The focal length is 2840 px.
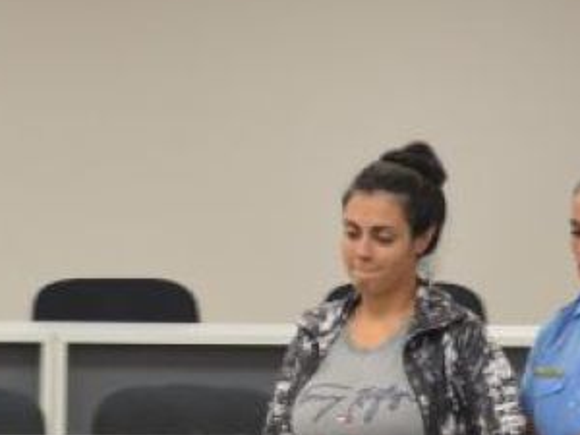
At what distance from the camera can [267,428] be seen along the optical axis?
563 cm

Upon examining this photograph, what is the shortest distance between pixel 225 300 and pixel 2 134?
3.98 feet

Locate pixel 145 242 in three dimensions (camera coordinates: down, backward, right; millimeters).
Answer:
(110, -12438, -631)

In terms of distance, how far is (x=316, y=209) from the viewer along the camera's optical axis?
1256cm

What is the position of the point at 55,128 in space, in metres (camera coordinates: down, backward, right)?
(-0.39, -12.36, -1.02)

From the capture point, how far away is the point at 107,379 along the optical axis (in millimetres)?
9272

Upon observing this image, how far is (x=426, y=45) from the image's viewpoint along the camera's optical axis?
12586 millimetres

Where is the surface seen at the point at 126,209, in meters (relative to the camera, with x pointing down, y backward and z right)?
(-0.03, -12.42, -0.71)

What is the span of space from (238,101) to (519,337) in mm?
3646

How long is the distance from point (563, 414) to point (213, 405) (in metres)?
2.58

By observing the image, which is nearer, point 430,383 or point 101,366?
point 430,383

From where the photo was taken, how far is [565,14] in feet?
41.5

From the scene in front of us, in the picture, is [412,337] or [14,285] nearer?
[412,337]

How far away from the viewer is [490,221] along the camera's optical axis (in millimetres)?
12627

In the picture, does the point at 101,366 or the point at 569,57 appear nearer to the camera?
the point at 101,366

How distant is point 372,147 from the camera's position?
12.6 metres

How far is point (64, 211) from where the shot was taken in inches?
487

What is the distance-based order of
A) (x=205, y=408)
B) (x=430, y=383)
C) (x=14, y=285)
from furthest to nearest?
(x=14, y=285), (x=205, y=408), (x=430, y=383)

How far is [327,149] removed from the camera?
41.2ft

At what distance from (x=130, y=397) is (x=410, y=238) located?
111 inches

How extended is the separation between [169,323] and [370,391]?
4.34 metres

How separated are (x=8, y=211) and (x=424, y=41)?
6.49 ft

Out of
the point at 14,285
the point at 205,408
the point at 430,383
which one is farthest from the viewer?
the point at 14,285
